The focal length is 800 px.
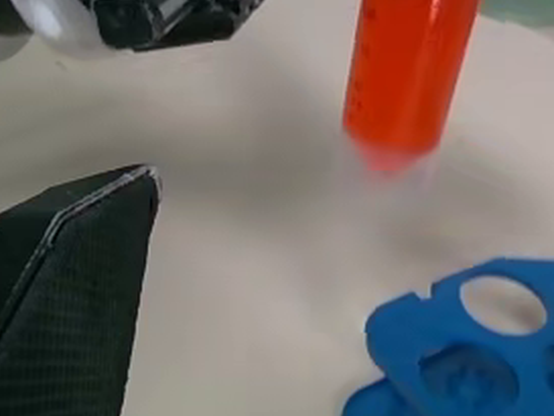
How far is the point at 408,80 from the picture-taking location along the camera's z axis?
21.4cm

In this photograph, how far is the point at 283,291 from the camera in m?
0.30

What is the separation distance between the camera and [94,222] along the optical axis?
83mm

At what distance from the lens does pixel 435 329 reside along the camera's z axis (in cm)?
23.6

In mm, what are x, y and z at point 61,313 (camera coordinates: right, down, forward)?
(-19, 9, 75)

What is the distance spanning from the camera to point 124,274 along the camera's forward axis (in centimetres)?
9.1

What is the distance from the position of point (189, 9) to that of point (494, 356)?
0.425ft

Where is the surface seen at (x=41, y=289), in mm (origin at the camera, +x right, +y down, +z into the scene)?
(-20, 7, 72)

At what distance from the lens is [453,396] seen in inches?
8.66

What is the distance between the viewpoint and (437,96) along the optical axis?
0.726 feet

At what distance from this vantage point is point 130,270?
0.305ft

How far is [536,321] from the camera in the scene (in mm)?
260

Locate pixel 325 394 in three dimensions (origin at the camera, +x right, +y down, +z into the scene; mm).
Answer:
(16, 61, 269)

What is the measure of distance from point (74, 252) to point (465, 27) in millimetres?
155
